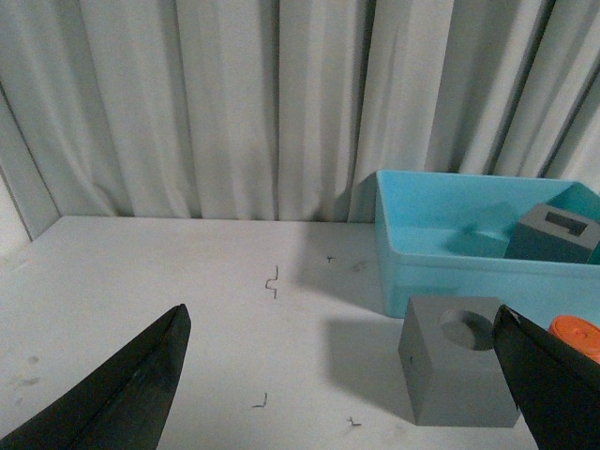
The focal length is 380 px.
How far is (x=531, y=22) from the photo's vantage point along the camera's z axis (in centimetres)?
48.1

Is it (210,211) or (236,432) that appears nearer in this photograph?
(236,432)

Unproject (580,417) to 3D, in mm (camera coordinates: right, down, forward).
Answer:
(55, 37, 73)

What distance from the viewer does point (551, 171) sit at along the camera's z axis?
59.1 cm

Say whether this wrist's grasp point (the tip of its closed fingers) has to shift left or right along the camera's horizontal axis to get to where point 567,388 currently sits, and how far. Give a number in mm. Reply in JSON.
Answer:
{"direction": "right", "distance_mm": 45}

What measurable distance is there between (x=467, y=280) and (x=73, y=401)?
1.355ft

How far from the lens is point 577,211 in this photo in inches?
22.10

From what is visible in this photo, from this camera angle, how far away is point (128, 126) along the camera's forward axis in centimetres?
55.1

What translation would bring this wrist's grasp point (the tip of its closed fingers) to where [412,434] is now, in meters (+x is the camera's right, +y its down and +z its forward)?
(0.093, 0.163, 0.234)

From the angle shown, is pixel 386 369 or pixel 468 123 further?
pixel 468 123

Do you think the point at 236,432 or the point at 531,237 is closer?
the point at 236,432

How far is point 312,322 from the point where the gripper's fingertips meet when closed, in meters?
0.36

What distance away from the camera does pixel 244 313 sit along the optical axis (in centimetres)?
46.7

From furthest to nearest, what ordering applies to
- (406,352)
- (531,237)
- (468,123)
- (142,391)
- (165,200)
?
(165,200)
(468,123)
(531,237)
(406,352)
(142,391)

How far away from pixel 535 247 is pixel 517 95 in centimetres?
22.4

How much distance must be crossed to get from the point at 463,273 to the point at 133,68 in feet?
1.63

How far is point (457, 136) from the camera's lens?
580 mm

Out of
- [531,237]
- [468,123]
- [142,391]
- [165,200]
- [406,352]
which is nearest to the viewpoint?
[142,391]

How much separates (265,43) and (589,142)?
495mm

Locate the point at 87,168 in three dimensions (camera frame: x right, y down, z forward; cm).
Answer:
(-34.3, -10.1, 60.1)

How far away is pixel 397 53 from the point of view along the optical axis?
1.589ft

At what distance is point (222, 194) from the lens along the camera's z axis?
62.7cm

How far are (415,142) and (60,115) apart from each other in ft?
1.74

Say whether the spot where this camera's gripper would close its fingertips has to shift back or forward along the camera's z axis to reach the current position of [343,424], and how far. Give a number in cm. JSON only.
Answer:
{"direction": "forward", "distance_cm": 24.2}

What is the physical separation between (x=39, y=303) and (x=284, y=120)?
409 mm

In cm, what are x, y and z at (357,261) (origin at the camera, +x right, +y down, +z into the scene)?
(8.7, 4.6, 56.0)

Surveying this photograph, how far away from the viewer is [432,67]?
0.51 metres
